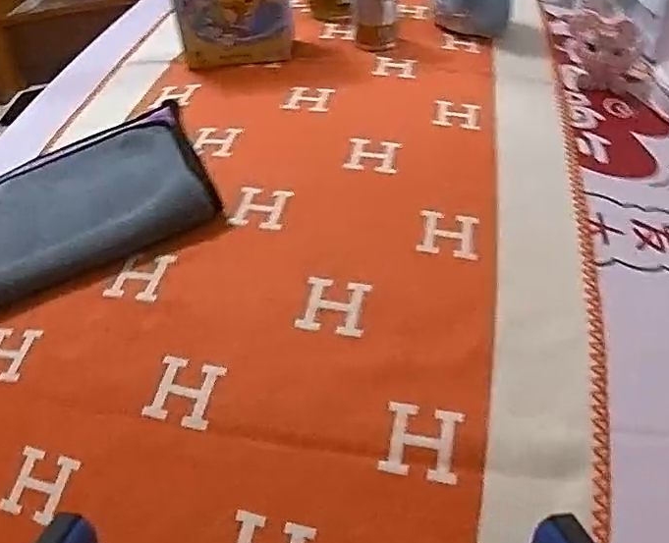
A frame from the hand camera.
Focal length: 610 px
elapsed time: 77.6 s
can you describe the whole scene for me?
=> a table is covered with an orange cloth patterned with cream letter h's, with a cream border and orange stitching along the edge. a grey zip pouch lies on the left, and a box and a few containers stand at the back. on the right there's a small pink toy on a pale surface with red designs, and two dark gripper tips poke in at the bottom.
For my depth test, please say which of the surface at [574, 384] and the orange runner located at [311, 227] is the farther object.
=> the orange runner located at [311, 227]
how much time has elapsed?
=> 77.6 seconds have elapsed.
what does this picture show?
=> it shows an orange cloth with cream h letters spread on a table, with a grey pouch and a few other items on and around it.
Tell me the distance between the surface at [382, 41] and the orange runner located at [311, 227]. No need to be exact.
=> 13 in
